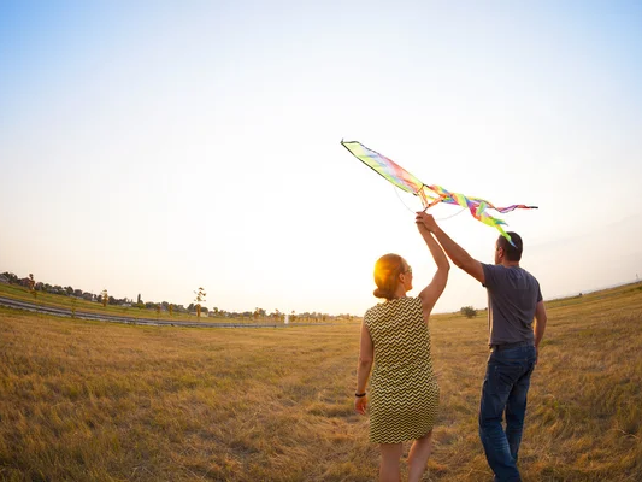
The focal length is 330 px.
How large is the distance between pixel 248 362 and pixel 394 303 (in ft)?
44.3

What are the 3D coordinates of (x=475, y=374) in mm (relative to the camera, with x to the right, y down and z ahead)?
(5333, 4594, 11159)

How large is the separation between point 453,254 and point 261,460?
4.52 meters

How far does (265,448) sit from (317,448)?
89 cm

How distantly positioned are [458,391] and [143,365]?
37.5ft

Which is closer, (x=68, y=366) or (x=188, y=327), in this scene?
(x=68, y=366)

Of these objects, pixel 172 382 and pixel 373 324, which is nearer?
pixel 373 324

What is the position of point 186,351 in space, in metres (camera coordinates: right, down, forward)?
(-7.84, 6.47, 19.78)

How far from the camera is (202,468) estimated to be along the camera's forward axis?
5079mm

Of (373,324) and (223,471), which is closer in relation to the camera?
(373,324)

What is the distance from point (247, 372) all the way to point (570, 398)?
9948 millimetres

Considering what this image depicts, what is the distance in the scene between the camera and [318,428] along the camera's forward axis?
6658mm

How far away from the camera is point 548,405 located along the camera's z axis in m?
6.77

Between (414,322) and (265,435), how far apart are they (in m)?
4.79

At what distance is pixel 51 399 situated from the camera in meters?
8.12

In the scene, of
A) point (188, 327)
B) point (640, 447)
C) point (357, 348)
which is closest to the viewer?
point (640, 447)

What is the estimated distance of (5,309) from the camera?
39.3 metres

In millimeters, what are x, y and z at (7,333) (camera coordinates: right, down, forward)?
(-17009, 5043, 18896)

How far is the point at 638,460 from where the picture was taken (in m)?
4.17

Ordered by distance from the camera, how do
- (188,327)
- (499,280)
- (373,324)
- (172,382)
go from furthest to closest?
(188,327), (172,382), (499,280), (373,324)

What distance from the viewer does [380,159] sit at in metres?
3.70

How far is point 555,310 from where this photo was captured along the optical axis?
49275 millimetres

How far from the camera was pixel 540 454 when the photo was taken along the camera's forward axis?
484 cm
